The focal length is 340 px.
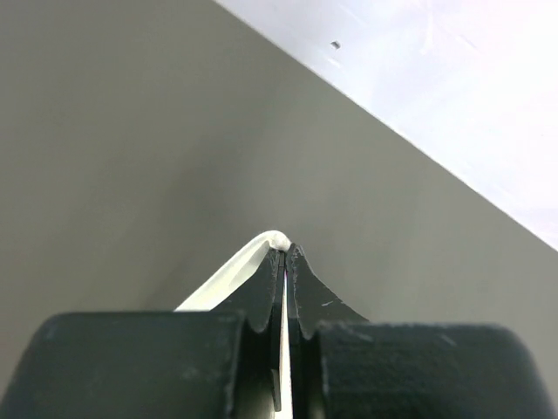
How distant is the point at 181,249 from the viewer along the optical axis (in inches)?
8.64

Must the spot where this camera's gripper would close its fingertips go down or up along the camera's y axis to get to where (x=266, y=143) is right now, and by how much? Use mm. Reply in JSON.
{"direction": "up", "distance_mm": 68}

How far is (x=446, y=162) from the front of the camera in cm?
29.8

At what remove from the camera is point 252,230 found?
0.24 m

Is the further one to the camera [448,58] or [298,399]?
[448,58]

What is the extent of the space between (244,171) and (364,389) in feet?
0.72

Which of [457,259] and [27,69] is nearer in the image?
[27,69]

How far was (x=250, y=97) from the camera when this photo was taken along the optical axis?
25.2 cm

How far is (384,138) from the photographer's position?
0.938ft

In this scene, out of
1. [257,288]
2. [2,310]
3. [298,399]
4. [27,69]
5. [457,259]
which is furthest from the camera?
[457,259]

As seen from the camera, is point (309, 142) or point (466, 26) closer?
point (466, 26)

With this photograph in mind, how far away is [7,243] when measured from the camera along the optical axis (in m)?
0.19

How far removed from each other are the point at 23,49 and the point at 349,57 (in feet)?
0.70

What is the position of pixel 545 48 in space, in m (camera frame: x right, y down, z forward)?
(0.142, -0.088, 0.183)

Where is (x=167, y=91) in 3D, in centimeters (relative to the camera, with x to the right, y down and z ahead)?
(-8.0, -8.2, 23.3)

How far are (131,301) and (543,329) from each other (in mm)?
351

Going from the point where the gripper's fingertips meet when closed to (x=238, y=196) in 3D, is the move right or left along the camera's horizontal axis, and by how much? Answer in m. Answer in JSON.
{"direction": "left", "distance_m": 0.032}

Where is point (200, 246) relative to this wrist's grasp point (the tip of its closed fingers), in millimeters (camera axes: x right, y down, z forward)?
(-55, 5, 74)

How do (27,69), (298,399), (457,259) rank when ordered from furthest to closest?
(457,259) > (27,69) > (298,399)

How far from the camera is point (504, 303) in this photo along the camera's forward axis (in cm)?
29.9

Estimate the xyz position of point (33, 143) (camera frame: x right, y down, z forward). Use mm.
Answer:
(-150, -40, 201)

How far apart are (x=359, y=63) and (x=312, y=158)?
0.08 metres

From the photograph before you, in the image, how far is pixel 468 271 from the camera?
0.29 meters

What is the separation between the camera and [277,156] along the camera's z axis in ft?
0.82

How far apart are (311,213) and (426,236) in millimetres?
105

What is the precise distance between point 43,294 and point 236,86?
7.15 inches

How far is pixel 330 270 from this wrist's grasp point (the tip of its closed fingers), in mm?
110
